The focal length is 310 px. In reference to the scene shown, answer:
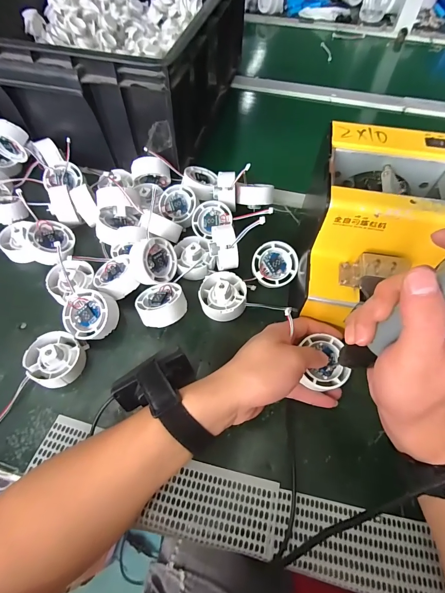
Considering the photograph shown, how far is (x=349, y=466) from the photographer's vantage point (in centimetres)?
29.2

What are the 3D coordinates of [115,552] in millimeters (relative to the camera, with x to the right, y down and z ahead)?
(-288, 687, 825)

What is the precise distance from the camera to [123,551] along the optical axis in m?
0.833

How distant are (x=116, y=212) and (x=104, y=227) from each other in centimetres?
2.7

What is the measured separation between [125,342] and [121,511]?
0.169 m

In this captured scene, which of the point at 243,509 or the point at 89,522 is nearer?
the point at 89,522

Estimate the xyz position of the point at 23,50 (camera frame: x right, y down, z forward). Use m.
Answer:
(-0.231, -0.287, 0.358)

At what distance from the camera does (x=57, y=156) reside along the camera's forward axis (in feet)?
1.484

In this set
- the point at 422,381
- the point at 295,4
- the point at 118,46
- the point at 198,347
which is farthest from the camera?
the point at 295,4

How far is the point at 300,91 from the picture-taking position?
651 millimetres

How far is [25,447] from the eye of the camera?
0.969 ft

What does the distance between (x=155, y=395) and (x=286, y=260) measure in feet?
0.729

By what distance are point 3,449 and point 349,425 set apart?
1.099 ft

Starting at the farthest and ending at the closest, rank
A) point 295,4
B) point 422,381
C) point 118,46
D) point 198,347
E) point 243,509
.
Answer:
point 295,4 > point 118,46 > point 198,347 > point 243,509 > point 422,381

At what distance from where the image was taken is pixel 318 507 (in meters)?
0.272

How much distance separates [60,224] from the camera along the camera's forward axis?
1.334ft

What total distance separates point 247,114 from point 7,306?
649 mm

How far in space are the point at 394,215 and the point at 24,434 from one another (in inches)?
15.63

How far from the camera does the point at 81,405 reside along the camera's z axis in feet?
1.035

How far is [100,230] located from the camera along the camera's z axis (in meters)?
0.398

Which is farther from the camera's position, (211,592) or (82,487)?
(211,592)

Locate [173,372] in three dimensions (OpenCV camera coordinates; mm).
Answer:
(-42, 65, 260)

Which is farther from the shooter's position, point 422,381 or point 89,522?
point 89,522
